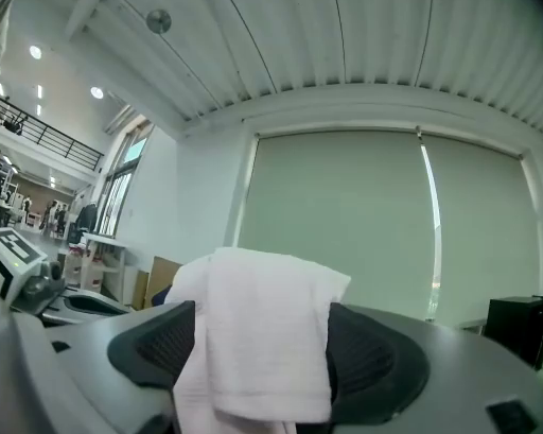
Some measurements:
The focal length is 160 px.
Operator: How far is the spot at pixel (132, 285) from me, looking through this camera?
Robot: 148.6cm
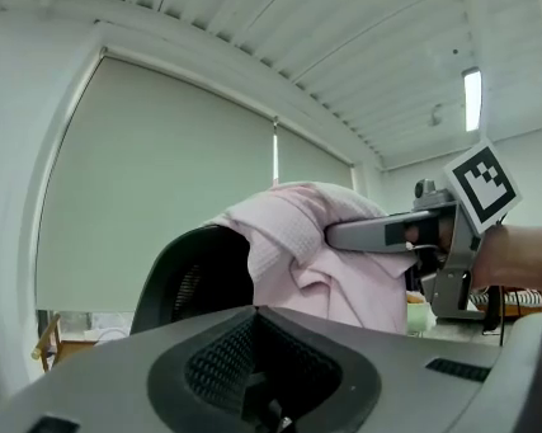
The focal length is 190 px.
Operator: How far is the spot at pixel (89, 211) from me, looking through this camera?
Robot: 87.6cm
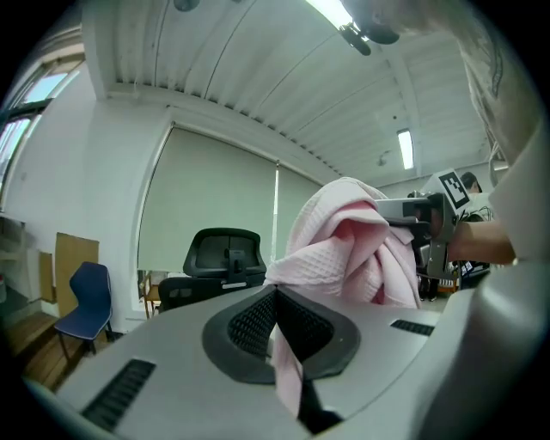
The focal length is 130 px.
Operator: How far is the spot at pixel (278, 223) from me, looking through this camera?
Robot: 216.8cm
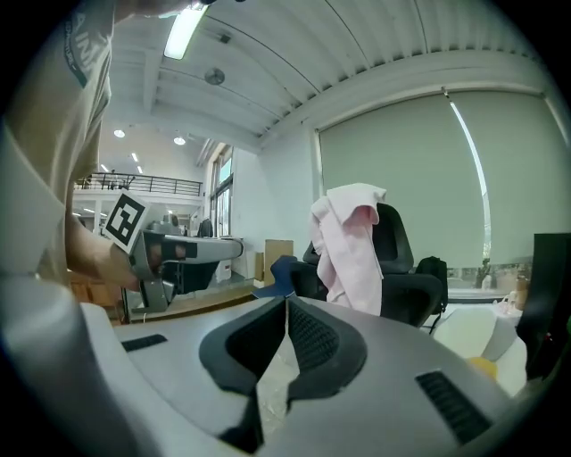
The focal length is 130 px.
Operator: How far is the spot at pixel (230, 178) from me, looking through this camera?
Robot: 420.7cm
